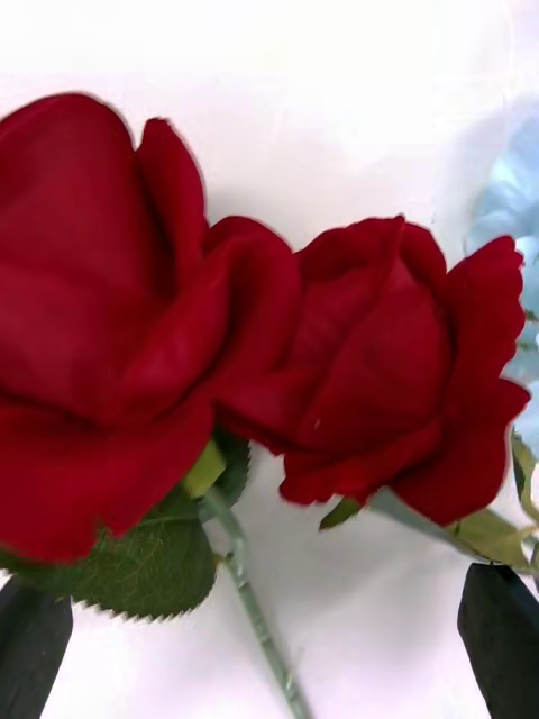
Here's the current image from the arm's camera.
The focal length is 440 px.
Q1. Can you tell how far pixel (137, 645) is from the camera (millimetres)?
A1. Approximately 169 mm.

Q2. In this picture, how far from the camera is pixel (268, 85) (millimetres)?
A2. I'd estimate 140 mm.

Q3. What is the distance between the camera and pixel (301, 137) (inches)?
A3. That's 5.7 in.

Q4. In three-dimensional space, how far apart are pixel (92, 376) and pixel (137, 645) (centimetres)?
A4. Roughly 13.9 cm.

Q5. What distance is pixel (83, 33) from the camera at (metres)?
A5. 0.127 m.

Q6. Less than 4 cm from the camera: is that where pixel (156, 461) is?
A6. no

